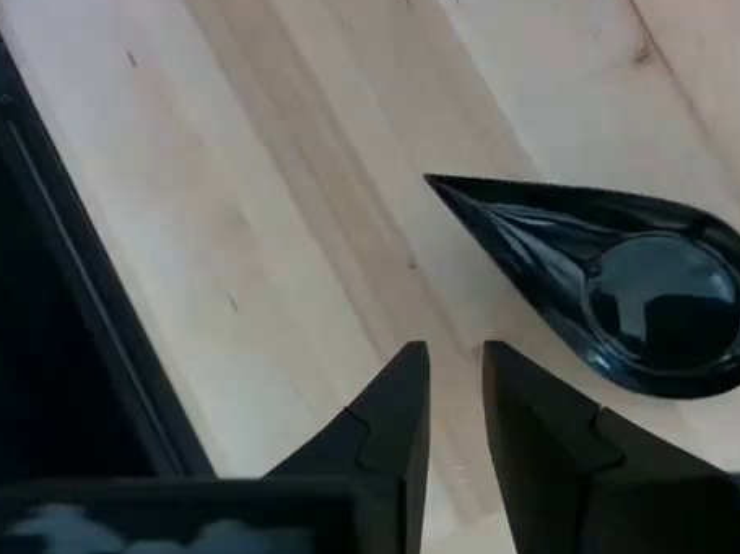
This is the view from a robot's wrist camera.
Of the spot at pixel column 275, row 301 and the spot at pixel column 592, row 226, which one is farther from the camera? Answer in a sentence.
The spot at pixel column 275, row 301 is farther.
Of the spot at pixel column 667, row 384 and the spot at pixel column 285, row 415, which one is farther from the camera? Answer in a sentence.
The spot at pixel column 285, row 415 is farther.
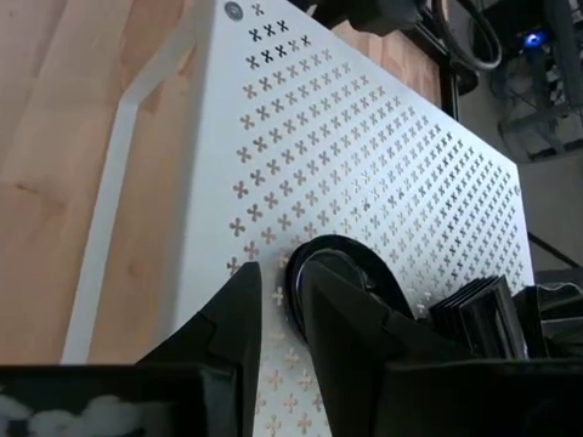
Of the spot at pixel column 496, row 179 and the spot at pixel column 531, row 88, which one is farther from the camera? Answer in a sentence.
The spot at pixel column 531, row 88 is farther.
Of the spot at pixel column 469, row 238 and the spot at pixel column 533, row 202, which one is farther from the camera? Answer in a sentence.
The spot at pixel column 533, row 202 is farther.
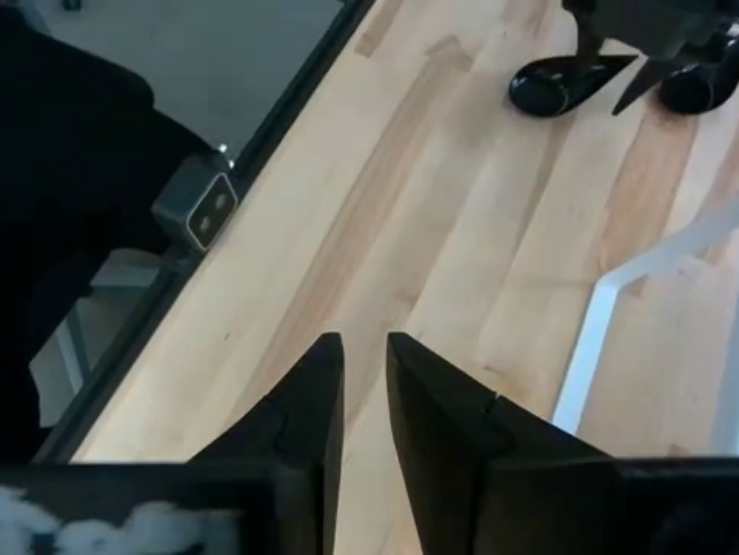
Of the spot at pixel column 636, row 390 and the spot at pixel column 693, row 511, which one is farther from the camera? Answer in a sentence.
The spot at pixel column 636, row 390 is farther.
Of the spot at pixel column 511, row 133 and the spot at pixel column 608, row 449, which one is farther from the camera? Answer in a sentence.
The spot at pixel column 511, row 133 is farther.
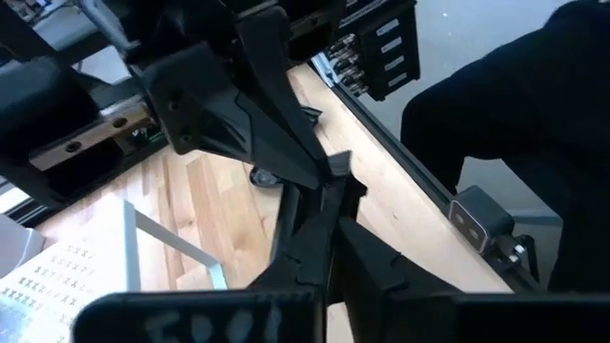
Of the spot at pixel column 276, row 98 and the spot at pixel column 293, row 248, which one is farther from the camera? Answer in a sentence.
The spot at pixel column 276, row 98 is farther.
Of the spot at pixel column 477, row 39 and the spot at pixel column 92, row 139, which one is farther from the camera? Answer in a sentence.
The spot at pixel column 477, row 39 is farther.
